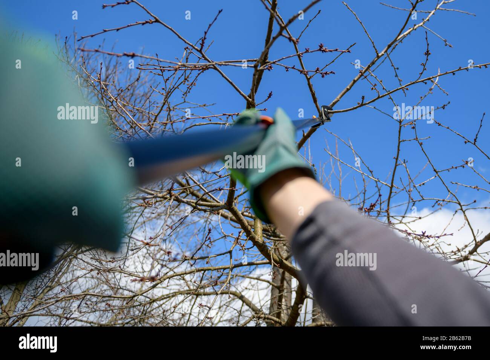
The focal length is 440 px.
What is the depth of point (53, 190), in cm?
45.0
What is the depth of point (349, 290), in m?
0.41
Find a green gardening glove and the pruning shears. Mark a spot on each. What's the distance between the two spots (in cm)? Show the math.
Green gardening glove: pixel (268, 156), depth: about 52.1 cm
Pruning shears: pixel (201, 146), depth: about 56.8 cm
Gap across the image: about 8.4 cm
Depth gap = 56.8 - 52.1 = 4.7 cm
Distance = sqrt(gap across the image^2 + depth gap^2) = sqrt(8.4^2 + 4.7^2) = 9.6 cm
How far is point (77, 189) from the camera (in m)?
0.46
